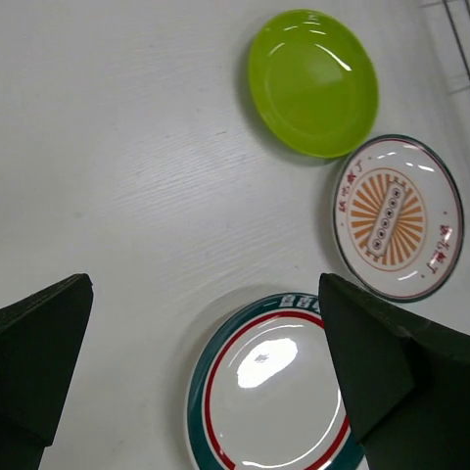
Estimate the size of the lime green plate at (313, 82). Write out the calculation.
Physical size ≈ 15.1 cm
Edge pixels: (272, 18), (353, 148)
Size in the image = √((353 - 272)² + (148 - 18)²) = 153 px
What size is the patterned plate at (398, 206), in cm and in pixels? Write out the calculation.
Physical size ≈ 17.8 cm
Edge pixels: (399, 136), (399, 301)
Size in the image = 301 - 136 = 165 px
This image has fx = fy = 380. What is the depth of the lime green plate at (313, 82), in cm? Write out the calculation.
Distance = focal length × physical size / size in the image = 380 × 15.1 / 153 = 37.5 cm
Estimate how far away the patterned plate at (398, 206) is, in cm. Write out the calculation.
Distance = focal length × physical size / size in the image = 380 × 17.8 / 165 = 41.0 cm
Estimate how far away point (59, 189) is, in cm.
31.0
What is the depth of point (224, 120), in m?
0.36
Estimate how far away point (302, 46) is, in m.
0.39
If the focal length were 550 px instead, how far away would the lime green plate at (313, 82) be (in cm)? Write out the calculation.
Distance = focal length × physical size / size in the image = 550 × 15.1 / 153 = 54.3 cm
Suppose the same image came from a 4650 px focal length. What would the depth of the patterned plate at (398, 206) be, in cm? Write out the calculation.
Distance = focal length × physical size / size in the image = 4650 × 17.8 / 165 = 501.6 cm
